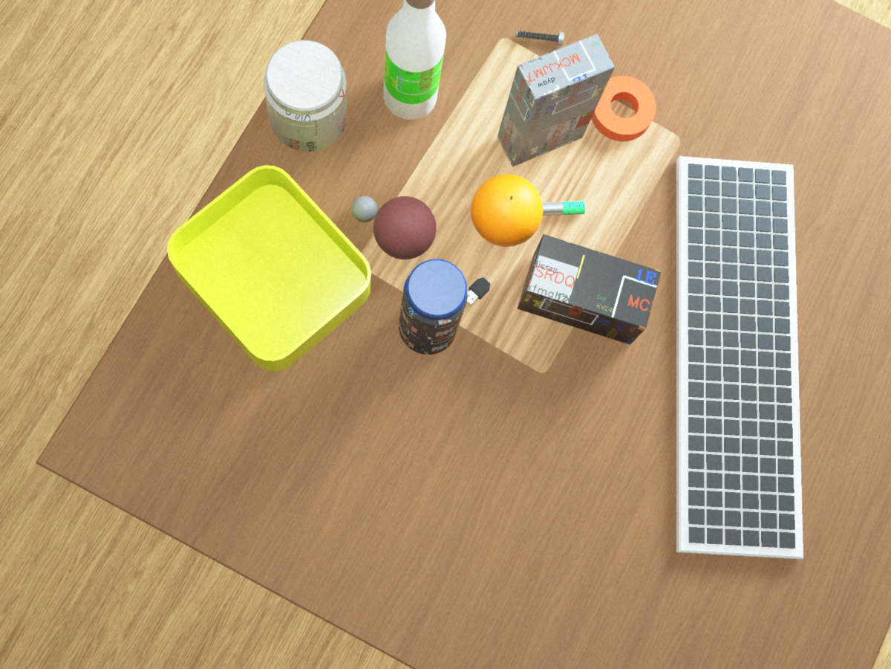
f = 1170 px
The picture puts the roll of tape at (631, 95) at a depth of 1.31 m.
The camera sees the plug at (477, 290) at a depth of 1.25 m.
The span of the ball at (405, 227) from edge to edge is 0.06 m.
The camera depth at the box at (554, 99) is 1.15 m.
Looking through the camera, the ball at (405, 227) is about 1.20 m away.
